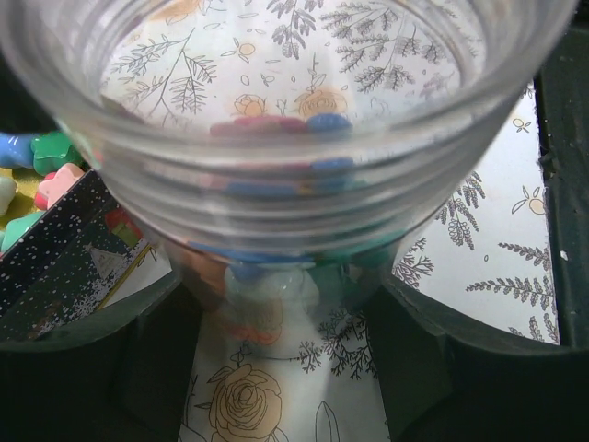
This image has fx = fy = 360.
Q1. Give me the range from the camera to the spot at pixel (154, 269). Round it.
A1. 15 centimeters

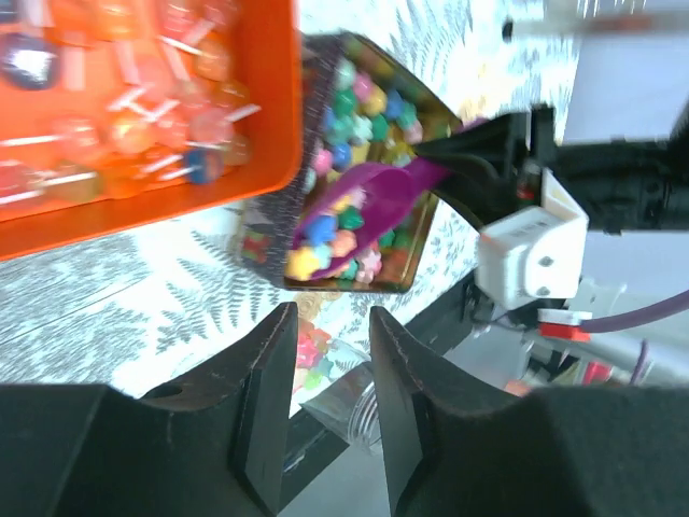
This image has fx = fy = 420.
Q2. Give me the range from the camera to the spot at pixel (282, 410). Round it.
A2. 10 centimeters

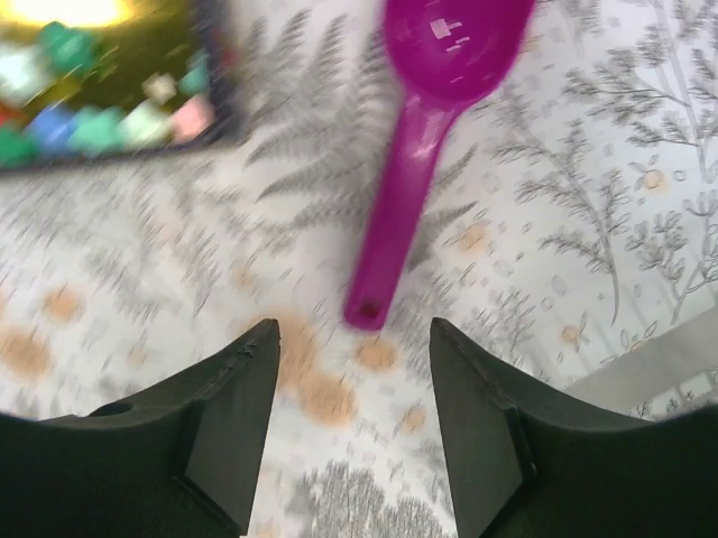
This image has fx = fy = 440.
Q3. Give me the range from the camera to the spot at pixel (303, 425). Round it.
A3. 25 centimeters

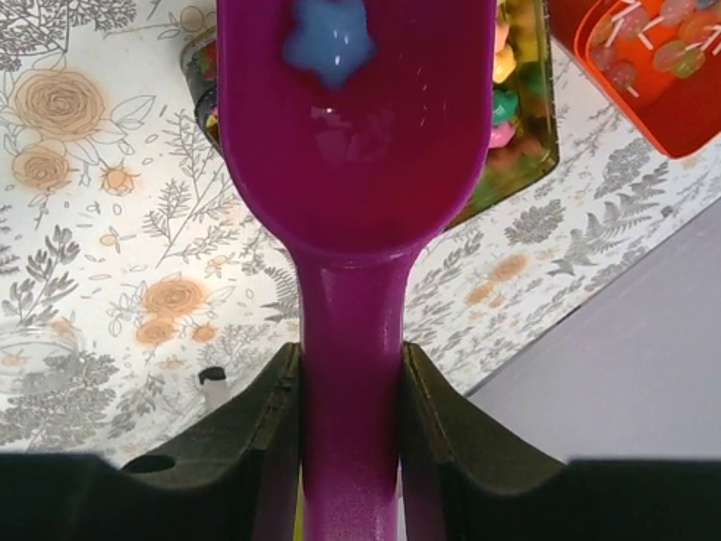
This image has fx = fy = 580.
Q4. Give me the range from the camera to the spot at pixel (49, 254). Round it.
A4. 35 centimeters

